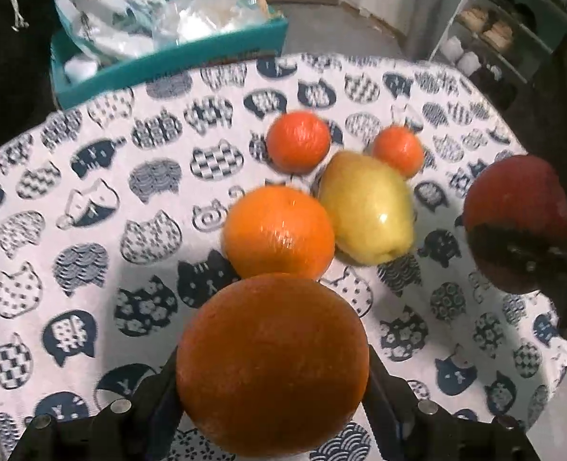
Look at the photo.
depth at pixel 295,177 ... 9 inches
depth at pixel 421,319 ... 7 inches
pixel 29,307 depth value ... 5 inches
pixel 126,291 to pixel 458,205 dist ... 11 inches
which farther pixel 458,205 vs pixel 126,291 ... Pixel 458,205
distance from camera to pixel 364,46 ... 44 inches
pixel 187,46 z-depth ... 12 inches
